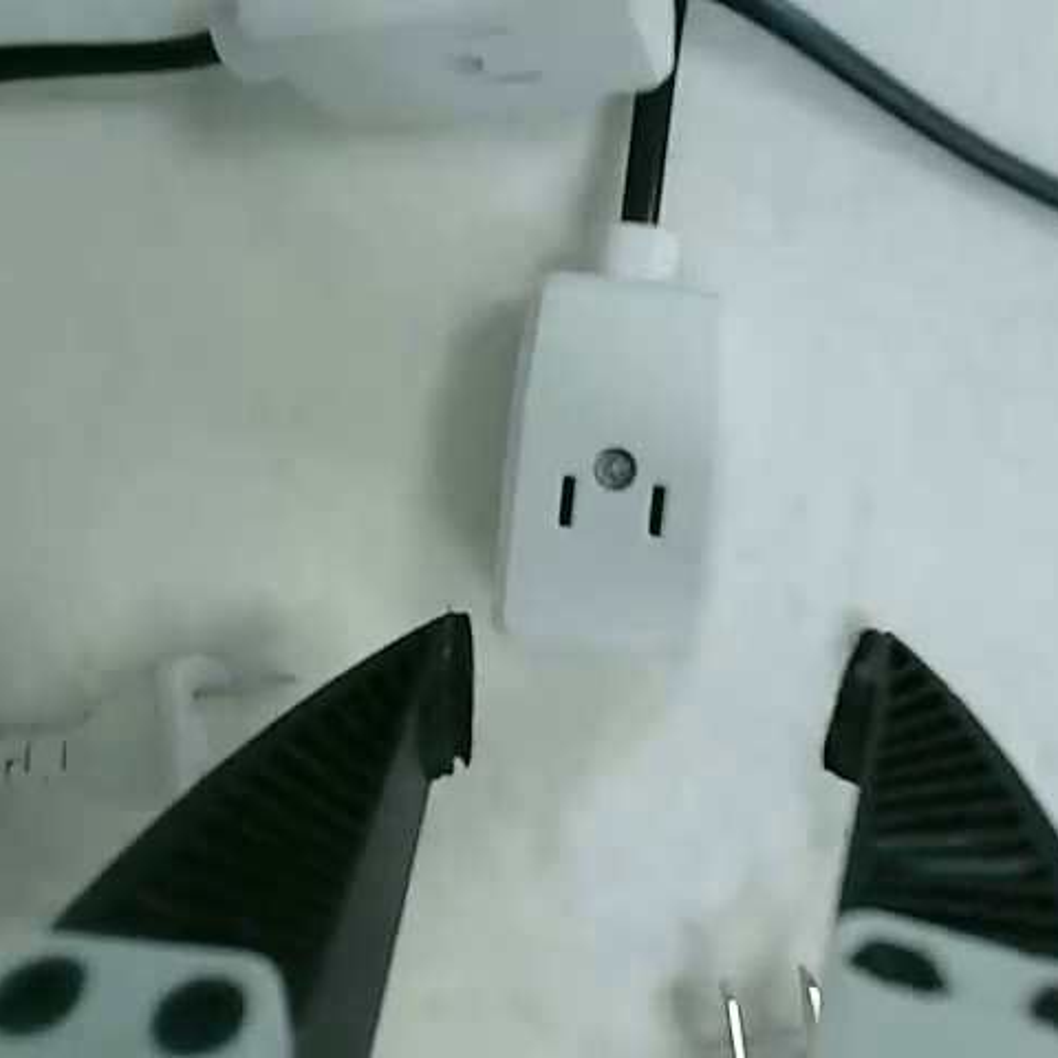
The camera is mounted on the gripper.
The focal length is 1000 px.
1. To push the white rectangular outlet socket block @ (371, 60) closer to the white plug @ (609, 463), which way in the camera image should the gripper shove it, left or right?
Right.
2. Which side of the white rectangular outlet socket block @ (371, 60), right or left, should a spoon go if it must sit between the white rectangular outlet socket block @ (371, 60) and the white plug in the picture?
Right.
